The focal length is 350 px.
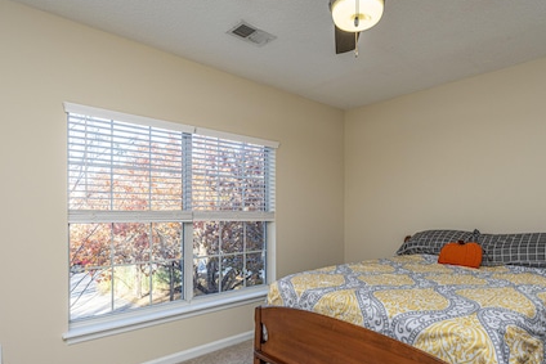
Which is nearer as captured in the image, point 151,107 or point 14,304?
point 14,304

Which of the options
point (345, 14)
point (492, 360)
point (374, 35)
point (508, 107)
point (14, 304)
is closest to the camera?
point (492, 360)

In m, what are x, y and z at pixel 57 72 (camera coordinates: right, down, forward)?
(-1.37, -0.69, 2.33)

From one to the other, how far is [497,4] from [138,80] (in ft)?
7.90

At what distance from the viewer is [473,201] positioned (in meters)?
3.07

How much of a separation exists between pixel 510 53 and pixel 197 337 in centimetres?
334

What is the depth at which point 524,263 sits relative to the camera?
2333mm

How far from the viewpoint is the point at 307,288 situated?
6.31 feet

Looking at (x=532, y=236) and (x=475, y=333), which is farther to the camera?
(x=532, y=236)

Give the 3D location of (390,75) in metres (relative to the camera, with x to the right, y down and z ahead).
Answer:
(1.06, -0.94, 3.13)

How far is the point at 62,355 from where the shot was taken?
7.24ft

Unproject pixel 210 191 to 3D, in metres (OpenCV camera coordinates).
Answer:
(-0.53, 0.09, 3.01)

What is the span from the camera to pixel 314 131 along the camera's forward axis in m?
3.87

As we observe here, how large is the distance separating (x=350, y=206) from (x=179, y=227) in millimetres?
2065

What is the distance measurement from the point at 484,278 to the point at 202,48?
252cm

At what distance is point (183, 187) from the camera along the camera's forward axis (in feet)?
9.37

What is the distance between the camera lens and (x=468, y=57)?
9.04 ft

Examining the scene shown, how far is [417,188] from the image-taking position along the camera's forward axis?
3.47 metres

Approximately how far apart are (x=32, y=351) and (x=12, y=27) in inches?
76.5

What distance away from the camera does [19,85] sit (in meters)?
2.20

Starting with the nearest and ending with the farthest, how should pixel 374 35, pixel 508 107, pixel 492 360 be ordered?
pixel 492 360 → pixel 374 35 → pixel 508 107

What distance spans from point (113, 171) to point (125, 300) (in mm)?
966
